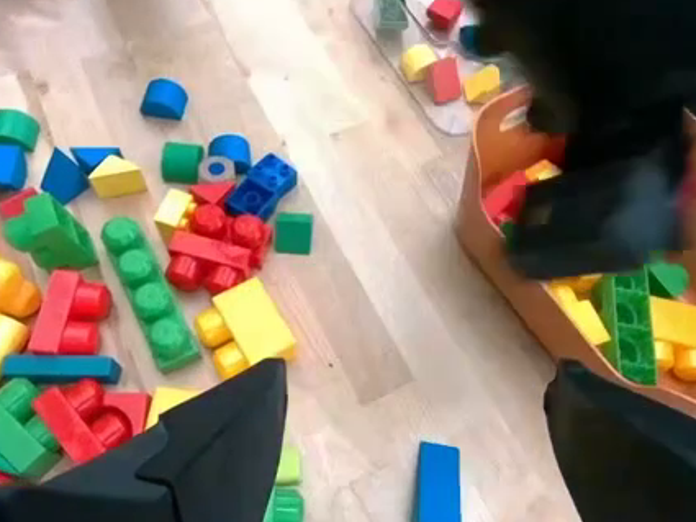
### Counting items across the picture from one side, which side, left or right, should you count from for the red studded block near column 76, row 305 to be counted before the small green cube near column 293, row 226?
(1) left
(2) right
(1) left

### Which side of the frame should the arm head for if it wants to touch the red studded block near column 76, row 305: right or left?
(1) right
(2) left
(2) left

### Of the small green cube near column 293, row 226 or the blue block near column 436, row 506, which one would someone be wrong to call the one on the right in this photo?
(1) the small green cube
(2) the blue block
(1) the small green cube

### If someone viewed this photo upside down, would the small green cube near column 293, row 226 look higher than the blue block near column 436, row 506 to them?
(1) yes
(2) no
(2) no

